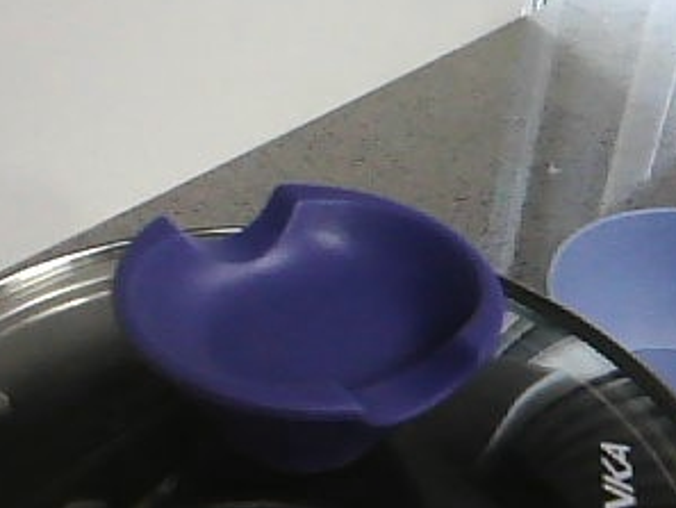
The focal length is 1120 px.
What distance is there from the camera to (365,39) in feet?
2.079

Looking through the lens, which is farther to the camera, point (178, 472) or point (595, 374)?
point (595, 374)

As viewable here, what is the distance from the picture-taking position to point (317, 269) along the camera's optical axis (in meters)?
0.193

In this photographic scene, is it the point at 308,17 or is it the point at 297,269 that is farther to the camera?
the point at 308,17

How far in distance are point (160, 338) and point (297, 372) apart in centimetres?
2.3

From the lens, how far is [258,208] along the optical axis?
1.797 ft

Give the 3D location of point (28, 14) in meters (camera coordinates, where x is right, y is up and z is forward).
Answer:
(-0.117, 0.091, 0.441)

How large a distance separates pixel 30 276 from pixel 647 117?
512mm

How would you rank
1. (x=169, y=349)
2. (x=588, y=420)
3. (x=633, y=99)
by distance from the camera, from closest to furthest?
(x=169, y=349), (x=588, y=420), (x=633, y=99)

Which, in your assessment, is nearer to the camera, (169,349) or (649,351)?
(169,349)

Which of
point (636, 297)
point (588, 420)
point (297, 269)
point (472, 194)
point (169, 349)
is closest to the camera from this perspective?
point (169, 349)

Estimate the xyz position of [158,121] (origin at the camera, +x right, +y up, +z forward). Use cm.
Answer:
(-8.2, 6.1, 52.5)

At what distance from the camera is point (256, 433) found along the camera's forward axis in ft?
0.547

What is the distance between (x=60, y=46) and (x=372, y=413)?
13.27 inches

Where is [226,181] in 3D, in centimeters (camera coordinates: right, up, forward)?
(-5.5, 3.6, 56.4)

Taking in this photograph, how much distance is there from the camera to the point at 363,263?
194mm

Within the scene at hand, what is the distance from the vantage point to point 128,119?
0.508m

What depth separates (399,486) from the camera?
0.191m

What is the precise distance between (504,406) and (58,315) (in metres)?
0.093

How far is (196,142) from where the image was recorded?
21.82 inches

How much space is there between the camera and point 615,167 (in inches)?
24.54

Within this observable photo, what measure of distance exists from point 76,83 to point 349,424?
0.347 metres

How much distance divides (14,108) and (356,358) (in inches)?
12.38
